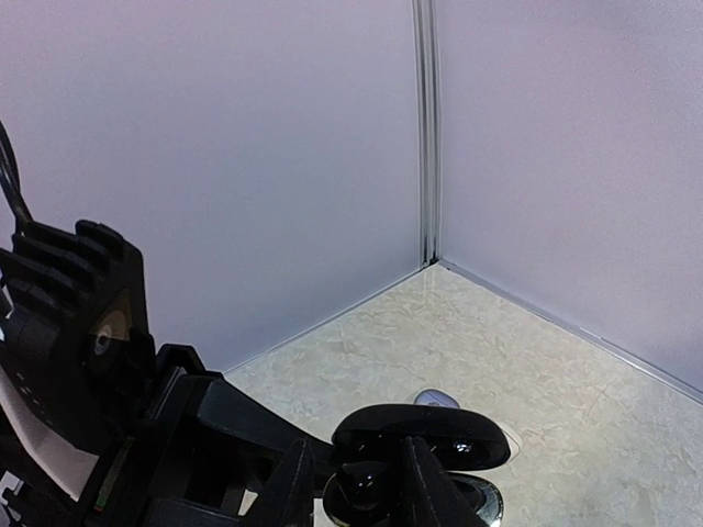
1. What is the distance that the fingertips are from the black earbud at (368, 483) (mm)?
9mm
